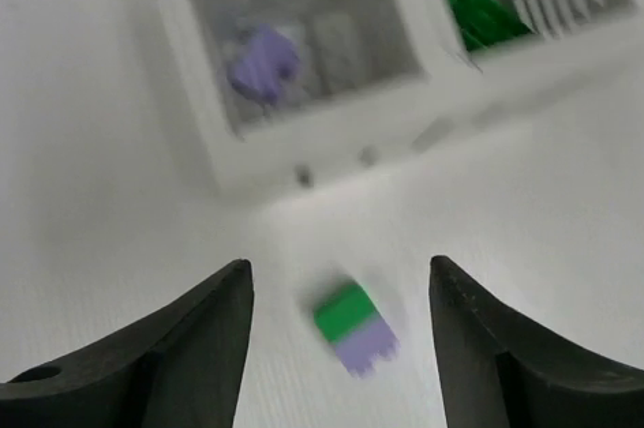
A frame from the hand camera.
<question>Can the hand, opened 5.5cm, get around the small purple brick at 268,62? (yes/no)</question>
<answer>yes</answer>
<question>How far does the camera sit from the small purple brick at 268,62 (cm)? Reply in plain English.</question>
<answer>I'd say 27cm.</answer>
<question>Would a 5cm slot accommodate the green brick at 347,310 widthwise? (yes/no)</question>
<answer>yes</answer>
<question>I'm curious how long the green brick at 347,310 is. Use cm. Reply in plain English.</question>
<answer>Approximately 3cm.</answer>
